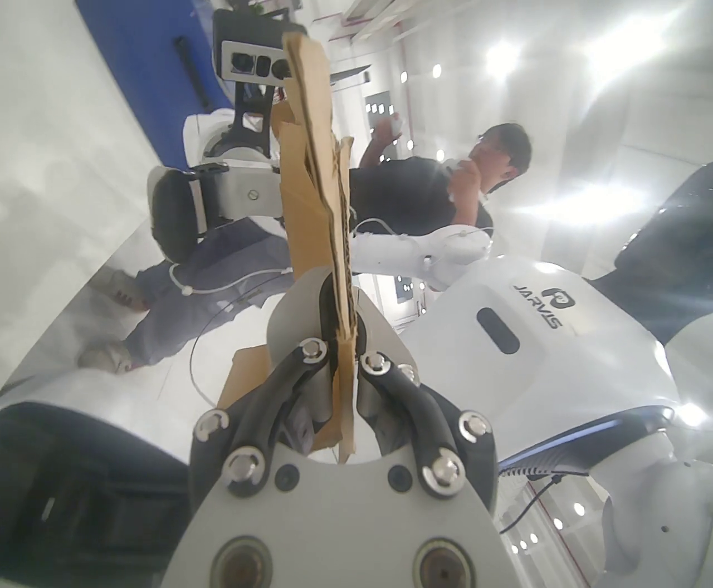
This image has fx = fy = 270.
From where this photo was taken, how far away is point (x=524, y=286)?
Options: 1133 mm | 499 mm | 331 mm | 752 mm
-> 331 mm
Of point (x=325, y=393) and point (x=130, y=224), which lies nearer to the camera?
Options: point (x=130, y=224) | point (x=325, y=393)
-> point (x=325, y=393)
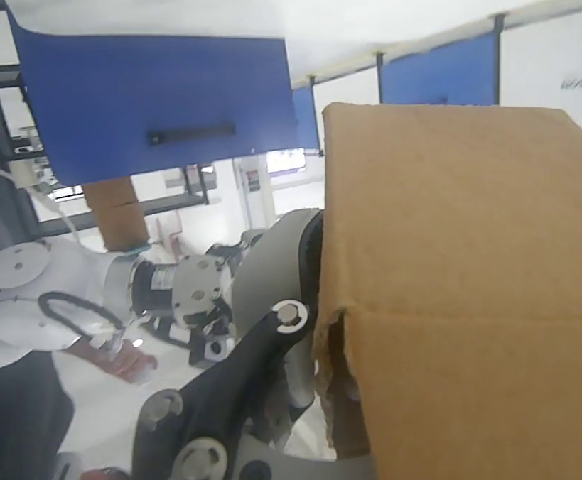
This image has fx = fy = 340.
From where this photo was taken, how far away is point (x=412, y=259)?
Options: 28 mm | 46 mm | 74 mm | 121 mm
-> 74 mm
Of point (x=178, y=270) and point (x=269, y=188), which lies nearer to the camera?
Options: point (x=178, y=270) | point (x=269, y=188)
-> point (x=178, y=270)
